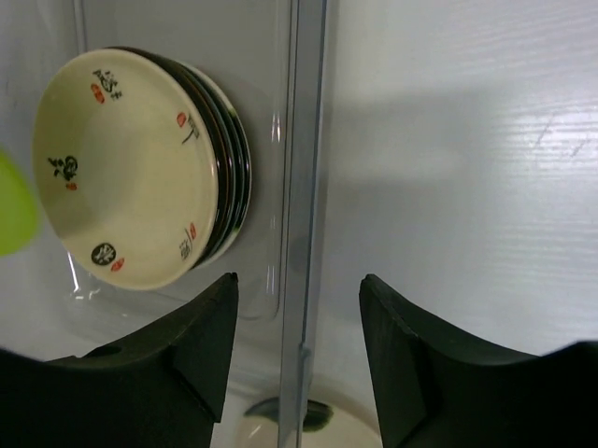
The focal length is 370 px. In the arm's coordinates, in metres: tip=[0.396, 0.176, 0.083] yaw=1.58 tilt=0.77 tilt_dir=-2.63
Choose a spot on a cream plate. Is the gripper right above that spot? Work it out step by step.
Cream plate: at (125, 163)
Where the gripper would land: (363, 236)
Offset right in the image ≈ -0.137 m
Offset up in the image ≈ 0.046 m
Image right, in the arm's axes = (cos(yaw), sin(yaw)) = (cos(1.58), sin(1.58)) = (-0.009, 1.000)
Image up, in the arm's axes = (-sin(yaw), cos(yaw)) = (-1.000, -0.009)
Move = offset right × image right + offset up × image up = -0.137 × (-0.009, 1.000) + 0.046 × (-1.000, -0.009) = (-0.045, -0.137) m
Goal = tip + move = (0.396, 0.176) + (-0.045, -0.137) = (0.351, 0.039) m
Length of the move = √((-0.045)² + (-0.137)²) = 0.144 m
Lined up (within 0.02 m)? 0.144 ≥ 0.02, so no
